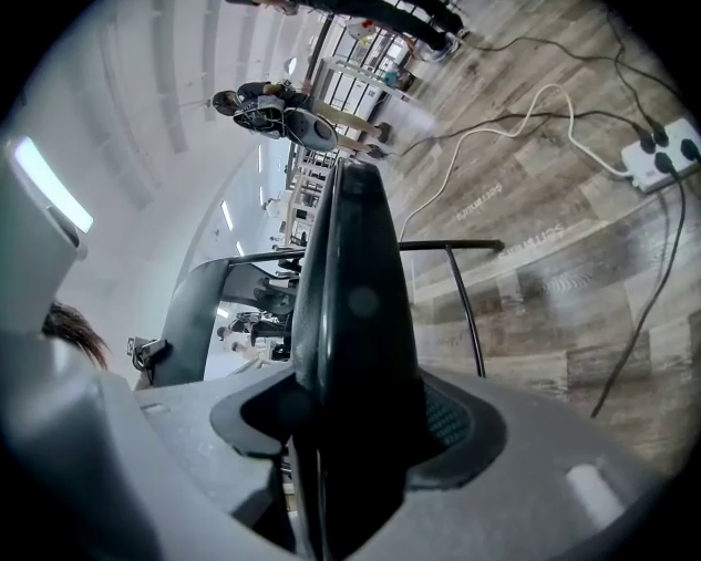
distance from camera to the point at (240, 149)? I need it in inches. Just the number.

111.4

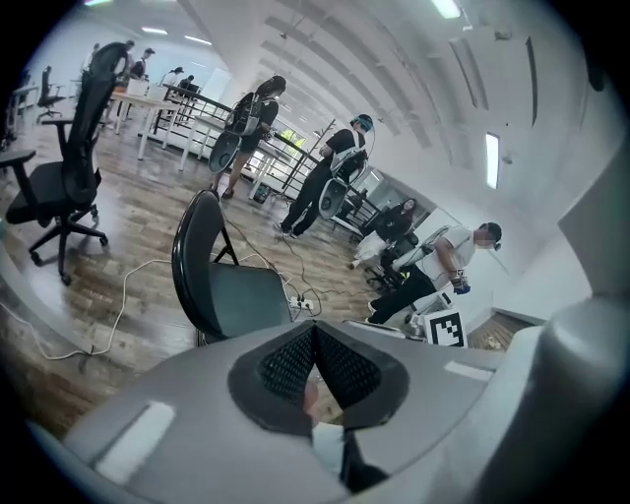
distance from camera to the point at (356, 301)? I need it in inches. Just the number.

73.2

